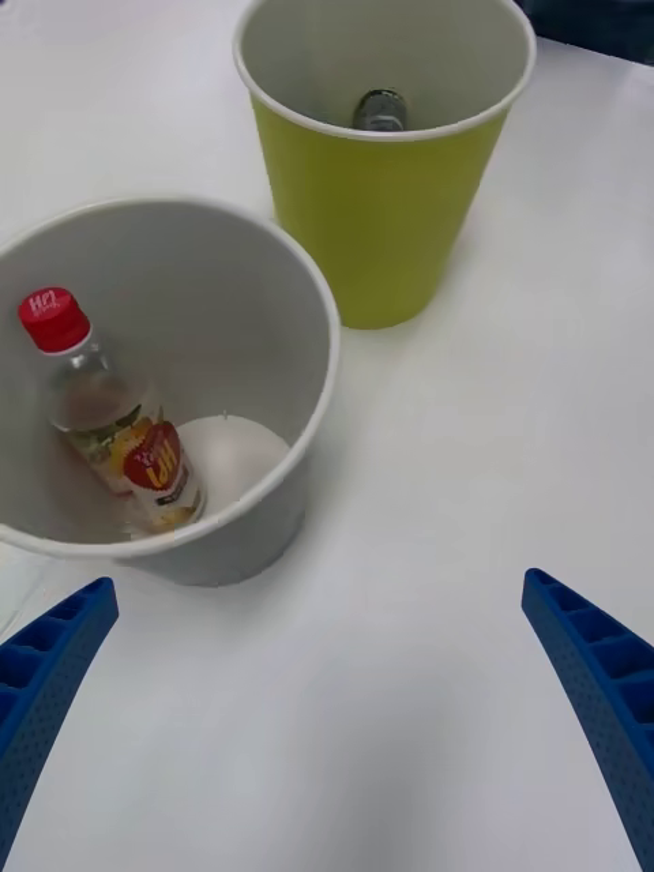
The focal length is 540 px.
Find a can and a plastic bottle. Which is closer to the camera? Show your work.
Can: at (380, 111), depth ~ 44.0 cm
Plastic bottle: at (117, 424), depth ~ 31.6 cm
Compare the depths: 31.6 < 44.0
Closer to the camera: plastic bottle
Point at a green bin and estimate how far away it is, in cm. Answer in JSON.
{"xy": [388, 224], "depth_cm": 39.8}
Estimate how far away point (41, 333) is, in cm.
27.7
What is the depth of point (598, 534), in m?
0.436
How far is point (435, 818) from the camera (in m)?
0.360
